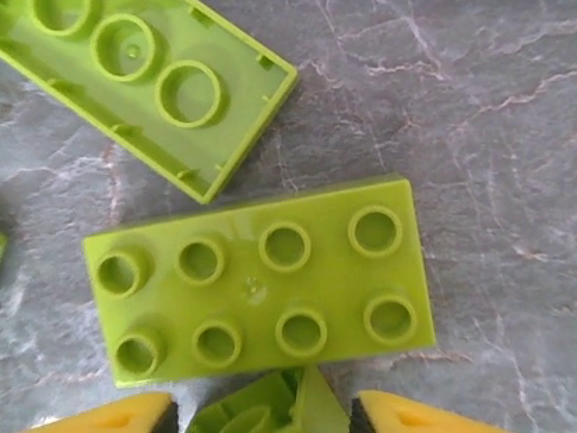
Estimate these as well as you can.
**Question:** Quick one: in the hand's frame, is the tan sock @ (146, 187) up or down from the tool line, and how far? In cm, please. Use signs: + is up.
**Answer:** Not in the image.

**Question:** What vertical correction in the tool frame aligns the tool tip with the legos @ (257, 285)? In cm, please. Count up as positive.
**Answer:** +1.5

